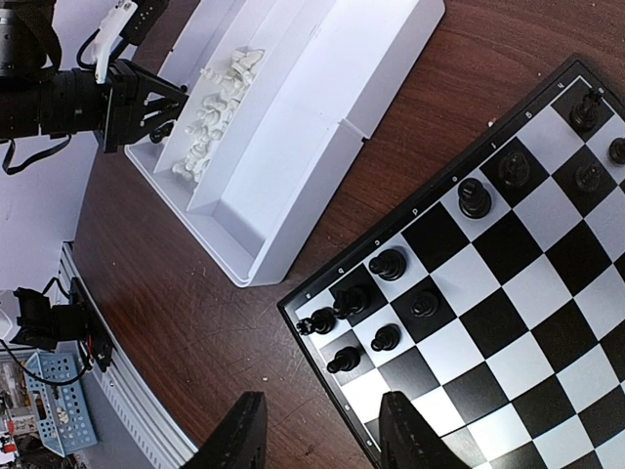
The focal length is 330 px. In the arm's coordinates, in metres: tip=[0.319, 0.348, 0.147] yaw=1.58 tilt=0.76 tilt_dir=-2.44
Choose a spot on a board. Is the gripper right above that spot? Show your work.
Board: pixel (547, 322)
Where the gripper would land: (420, 341)
Gap right in the picture: about 0.078 m
Gap up in the picture: about 0.010 m
Picture right, in the arm's axes = (cos(yaw), sin(yaw)) = (cos(1.58), sin(1.58)) = (-0.009, 1.000)
Picture up, in the arm's axes = (-sin(yaw), cos(yaw)) = (-1.000, -0.009)
Move = gap right * picture right + gap up * picture up = 0.078 * (-0.009, 1.000) + 0.010 * (-1.000, -0.009) = (-0.011, 0.078) m
Goal = tip + move = (0.319, 0.348) + (-0.011, 0.078) = (0.308, 0.426) m
Distance to move = sqrt((-0.011)^2 + 0.078^2) = 0.079 m
Lined up (within 0.02 m)? 0.079 >= 0.02, so no
